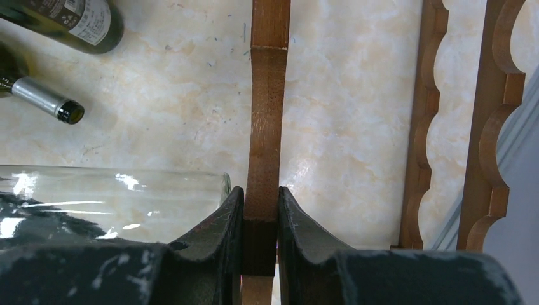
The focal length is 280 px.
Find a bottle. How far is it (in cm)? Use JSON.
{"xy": [81, 22], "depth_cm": 27.8}
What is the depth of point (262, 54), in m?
0.120
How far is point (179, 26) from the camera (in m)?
0.357
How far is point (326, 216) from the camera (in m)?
0.386
